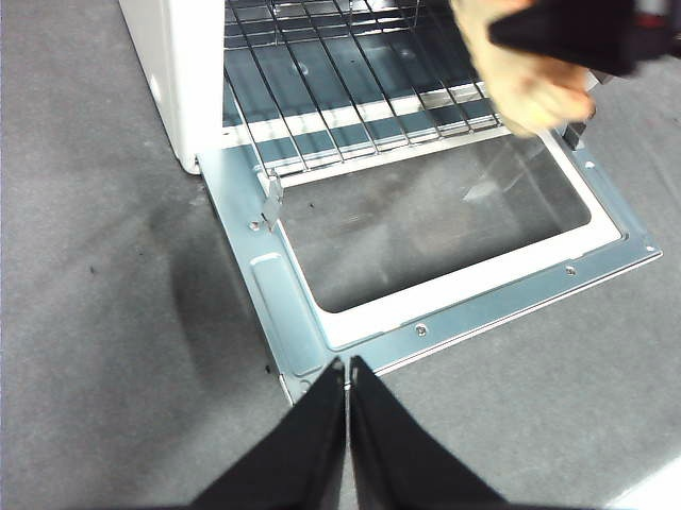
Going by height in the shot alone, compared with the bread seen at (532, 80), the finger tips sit lower.
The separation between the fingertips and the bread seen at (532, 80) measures 21.9 cm.
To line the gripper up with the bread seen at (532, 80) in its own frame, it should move 10.1 cm to the right and 6.8 cm up.
